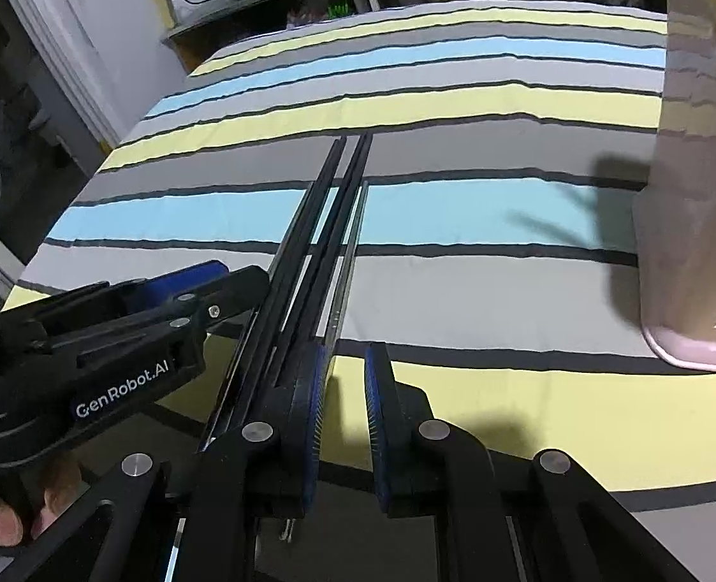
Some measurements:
Tell me the distance from the viewpoint to pixel 78,375.
8.3 centimetres, roughly.

Tell me the distance from the viewpoint to pixel 153,85.
109.5 centimetres, roughly.

Tell me the distance from the viewpoint to pixel 618,479.
10.2 centimetres, roughly.

Tell me the distance from the viewpoint to pixel 489,354.
14.4 centimetres, roughly.

Tell me the distance from the viewpoint to pixel 635,456.
10.4 centimetres, roughly.

Tell me the distance from the viewpoint to pixel 16,223.
212.7 centimetres, roughly.

